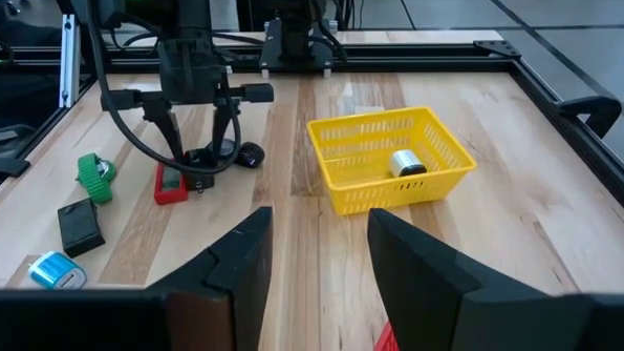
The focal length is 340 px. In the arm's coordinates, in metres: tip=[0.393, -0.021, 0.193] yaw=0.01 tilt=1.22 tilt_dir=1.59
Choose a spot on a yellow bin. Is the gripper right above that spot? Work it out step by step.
Yellow bin: at (357, 140)
Where the gripper would land: below the picture
Gap right in the picture ~ 0.071 m
Gap up in the picture ~ 0.268 m
Picture right, in the arm's axes = (cos(yaw), sin(yaw)) = (cos(0.01), sin(0.01)) = (1.000, 0.010)
Picture up, in the arm's axes = (-sin(yaw), cos(yaw)) = (-0.010, 1.000)
Move = gap right * picture right + gap up * picture up = 0.071 * (1.000, 0.010) + 0.268 * (-0.010, 1.000) = (0.068, 0.269) m
New position = tip + move = (0.393, -0.021) + (0.068, 0.269) = (0.461, 0.248) m
Distance to move = sqrt(0.068**2 + 0.269**2) = 0.277 m
Lined up (within 0.02 m)? 0.277 >= 0.02, so no
